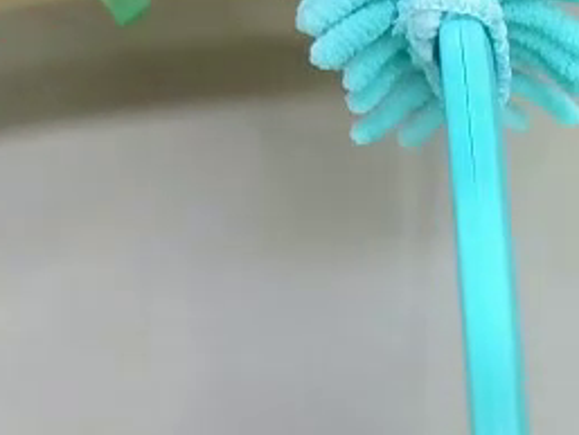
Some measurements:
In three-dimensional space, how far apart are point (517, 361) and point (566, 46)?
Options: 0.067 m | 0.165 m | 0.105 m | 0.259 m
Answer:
0.067 m
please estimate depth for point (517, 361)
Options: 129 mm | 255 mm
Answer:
129 mm
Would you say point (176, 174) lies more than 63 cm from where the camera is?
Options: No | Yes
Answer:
No
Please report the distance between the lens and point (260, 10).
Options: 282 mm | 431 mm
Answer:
431 mm
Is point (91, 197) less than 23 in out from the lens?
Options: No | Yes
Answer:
Yes
